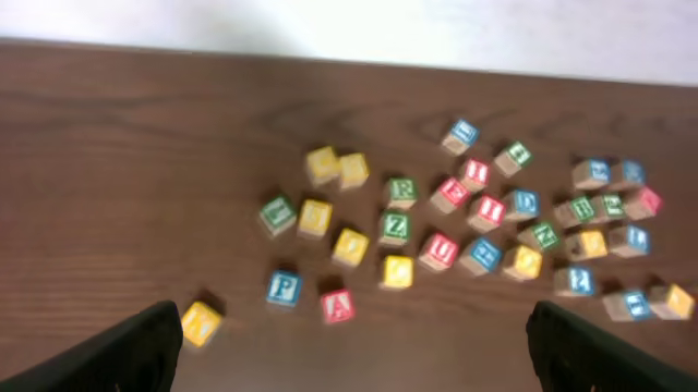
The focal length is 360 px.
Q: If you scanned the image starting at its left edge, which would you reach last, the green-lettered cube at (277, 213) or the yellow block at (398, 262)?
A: The yellow block
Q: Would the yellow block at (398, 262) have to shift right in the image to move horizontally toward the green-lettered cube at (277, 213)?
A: No
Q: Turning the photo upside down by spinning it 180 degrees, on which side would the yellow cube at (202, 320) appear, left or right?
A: Right
